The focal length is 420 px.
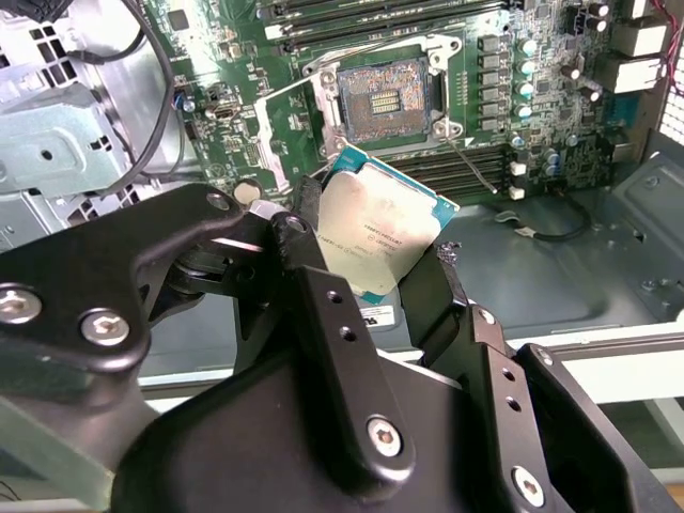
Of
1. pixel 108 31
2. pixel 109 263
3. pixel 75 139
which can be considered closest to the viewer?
pixel 109 263

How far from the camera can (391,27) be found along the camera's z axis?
260 millimetres

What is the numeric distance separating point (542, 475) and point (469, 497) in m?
0.01

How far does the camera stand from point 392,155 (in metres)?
0.31

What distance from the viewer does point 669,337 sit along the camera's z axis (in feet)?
0.67

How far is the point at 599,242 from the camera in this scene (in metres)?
0.27

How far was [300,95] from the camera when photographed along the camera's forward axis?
28.7 centimetres

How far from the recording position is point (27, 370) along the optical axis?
5.4 cm

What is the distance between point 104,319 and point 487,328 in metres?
0.09

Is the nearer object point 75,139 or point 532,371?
point 532,371

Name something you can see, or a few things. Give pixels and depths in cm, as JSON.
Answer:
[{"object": "small square silver-grey cpu", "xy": [373, 246], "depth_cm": 14.9}]

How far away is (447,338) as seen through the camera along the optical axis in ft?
0.39

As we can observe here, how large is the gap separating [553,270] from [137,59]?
0.31 metres

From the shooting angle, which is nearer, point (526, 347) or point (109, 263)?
point (109, 263)

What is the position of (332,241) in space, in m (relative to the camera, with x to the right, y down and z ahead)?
(-0.003, -0.005, 0.149)

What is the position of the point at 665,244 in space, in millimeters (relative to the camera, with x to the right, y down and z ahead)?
(176, -5, 227)

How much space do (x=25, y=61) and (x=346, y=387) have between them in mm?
290

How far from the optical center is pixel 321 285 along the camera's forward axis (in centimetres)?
8.8
